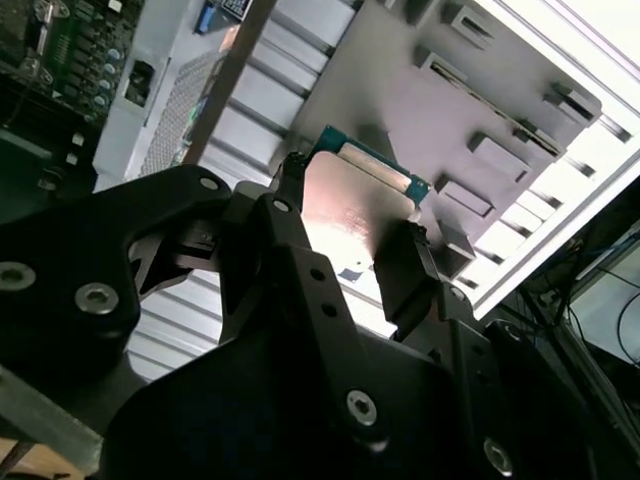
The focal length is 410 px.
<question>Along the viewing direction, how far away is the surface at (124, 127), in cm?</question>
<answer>~19.1 cm.</answer>
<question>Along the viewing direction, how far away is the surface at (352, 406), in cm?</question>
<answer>~6.2 cm.</answer>
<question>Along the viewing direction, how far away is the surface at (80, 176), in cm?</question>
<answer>~35.3 cm.</answer>
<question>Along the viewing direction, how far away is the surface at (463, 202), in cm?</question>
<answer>~37.8 cm.</answer>
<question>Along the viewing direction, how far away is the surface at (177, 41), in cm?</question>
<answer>~17.2 cm.</answer>
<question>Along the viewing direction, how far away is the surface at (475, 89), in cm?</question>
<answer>~33.3 cm.</answer>
